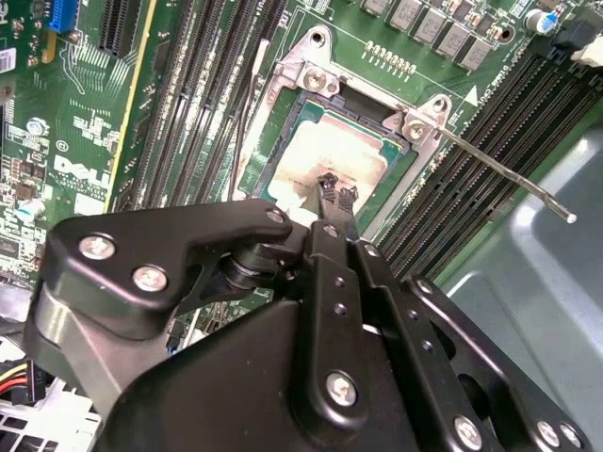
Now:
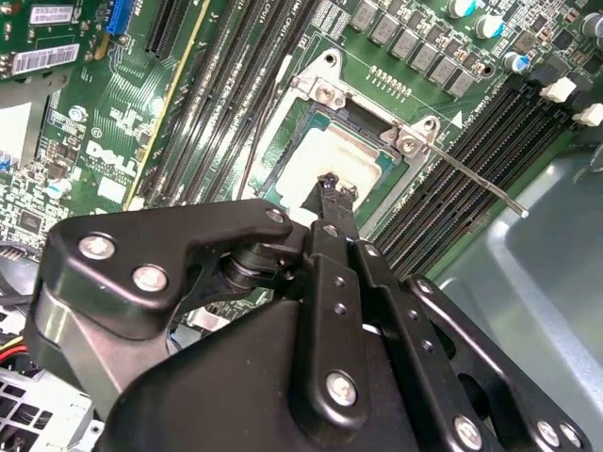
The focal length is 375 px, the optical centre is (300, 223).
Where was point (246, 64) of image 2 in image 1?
[219, 53]
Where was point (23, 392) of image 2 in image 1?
[24, 423]
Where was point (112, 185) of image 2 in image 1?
[89, 202]
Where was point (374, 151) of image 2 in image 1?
[377, 140]
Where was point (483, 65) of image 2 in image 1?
[501, 28]
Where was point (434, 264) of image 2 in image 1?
[453, 258]
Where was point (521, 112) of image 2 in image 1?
[548, 81]
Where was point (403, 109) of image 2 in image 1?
[408, 90]
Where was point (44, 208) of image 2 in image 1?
[20, 231]
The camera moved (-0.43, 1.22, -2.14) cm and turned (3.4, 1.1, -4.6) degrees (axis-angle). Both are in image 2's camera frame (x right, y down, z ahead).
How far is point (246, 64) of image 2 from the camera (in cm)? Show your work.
Match in image 1: (219, 53)
Lens distortion: small
Without the rotation = (219, 53) rotated by (-3.4, -1.1, 4.6) degrees = (226, 72)
Shift in x = 226 - 246 = -20 px
Pixels from centre = 226 - 300 = -74 px
Depth = (focal length × move right - pixels from centre × move ahead) / shift = (375 × (-0.43) - (-74) × (-2.14)) / (-20) = (-161.25 - 158.36) / (-20) = -319.61 / (-20) = 16.0 cm
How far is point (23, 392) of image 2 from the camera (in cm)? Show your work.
Match in image 1: (24, 423)
Lens distortion: small
Without the rotation = (24, 423) rotated by (-3.4, -1.1, 4.6) degrees = (-14, 431)
Shift in y = 431 - 392 = 39 px
Pixels from centre = 431 - 223 = 208 px
Depth = (focal length × move down - pixels from centre × move ahead) / shift = (375 × 1.22 - 208 × (-2.14)) / 39 = (457.5 - (-445.12)) / 39 = 902.62 / 39 = 23.1 cm
